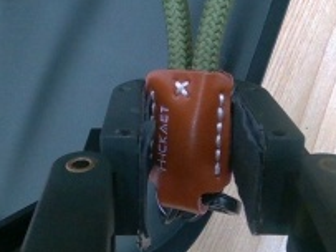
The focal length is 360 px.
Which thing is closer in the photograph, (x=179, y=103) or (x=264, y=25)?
(x=179, y=103)

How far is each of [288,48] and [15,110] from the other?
14.5 centimetres

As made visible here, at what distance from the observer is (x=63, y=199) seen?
66mm

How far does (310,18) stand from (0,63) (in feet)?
0.530

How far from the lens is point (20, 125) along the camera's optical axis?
0.608 feet

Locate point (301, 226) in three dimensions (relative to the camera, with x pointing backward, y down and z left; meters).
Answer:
(-0.073, 0.020, -0.027)

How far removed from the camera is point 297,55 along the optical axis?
185 millimetres

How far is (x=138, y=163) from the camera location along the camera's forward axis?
0.267ft

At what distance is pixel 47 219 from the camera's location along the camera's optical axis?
61 millimetres

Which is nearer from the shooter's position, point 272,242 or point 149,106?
point 149,106

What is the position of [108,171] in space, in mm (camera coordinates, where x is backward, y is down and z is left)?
(-75, 9, 12)

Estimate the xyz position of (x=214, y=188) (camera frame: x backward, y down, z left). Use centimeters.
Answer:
(-9.5, 1.6, -1.2)

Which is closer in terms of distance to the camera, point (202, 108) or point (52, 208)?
point (52, 208)

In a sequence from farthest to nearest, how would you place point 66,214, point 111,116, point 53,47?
point 53,47
point 111,116
point 66,214

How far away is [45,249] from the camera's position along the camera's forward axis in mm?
55

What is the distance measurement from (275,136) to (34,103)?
0.468ft

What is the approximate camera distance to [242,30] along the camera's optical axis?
18.4 centimetres

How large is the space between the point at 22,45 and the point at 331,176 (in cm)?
16.3

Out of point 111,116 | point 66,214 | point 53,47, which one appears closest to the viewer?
point 66,214

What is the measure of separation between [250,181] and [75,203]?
0.041 metres

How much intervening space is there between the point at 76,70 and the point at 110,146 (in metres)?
0.115

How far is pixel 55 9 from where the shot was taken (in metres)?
0.182

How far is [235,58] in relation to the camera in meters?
0.185
